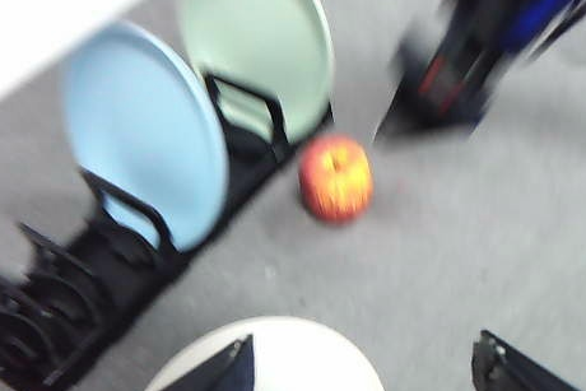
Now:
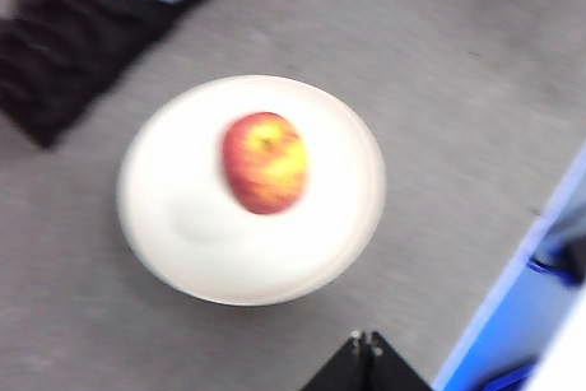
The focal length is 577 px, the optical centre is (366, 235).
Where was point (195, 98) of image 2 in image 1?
[202, 347]
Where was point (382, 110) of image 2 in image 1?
[394, 343]
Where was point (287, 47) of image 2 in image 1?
[296, 281]
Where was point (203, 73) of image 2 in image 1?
[213, 313]
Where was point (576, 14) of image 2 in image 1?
[583, 230]
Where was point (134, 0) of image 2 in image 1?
[148, 248]
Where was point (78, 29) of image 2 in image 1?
[92, 283]
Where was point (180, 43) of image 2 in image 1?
[192, 284]
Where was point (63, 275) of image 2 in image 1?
out of view
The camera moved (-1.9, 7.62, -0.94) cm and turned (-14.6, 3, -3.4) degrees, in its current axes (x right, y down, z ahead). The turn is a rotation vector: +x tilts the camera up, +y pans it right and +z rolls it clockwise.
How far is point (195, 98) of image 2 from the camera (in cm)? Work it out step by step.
Same point in image 1: (202, 347)
Lens distortion: small
Without the rotation = (202, 347) rotated by (14.6, -3, 3.4) degrees = (169, 188)
Disparity in y = 188 - 98 = 90 px
Pixels from centre = 188 - 235 = -47 px
Depth = (focal length * move down - pixels from centre * move ahead) / disparity = (577 * 7.62 - (-47) * (-0.94)) / 90 = (4396.74 - 44.18) / 90 = 4352.56 / 90 = 48.4 cm
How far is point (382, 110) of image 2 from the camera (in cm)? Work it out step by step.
Same point in image 1: (394, 343)
Lens distortion: small
Without the rotation = (394, 343) rotated by (14.6, -3, 3.4) degrees = (361, 195)
Disparity in y = 195 - 110 = 85 px
Pixels from centre = 195 - 235 = -40 px
Depth = (focal length * move down - pixels from centre * move ahead) / disparity = (577 * 7.62 - (-40) * (-0.94)) / 85 = (4396.74 - 37.6) / 85 = 4359.14 / 85 = 51.3 cm
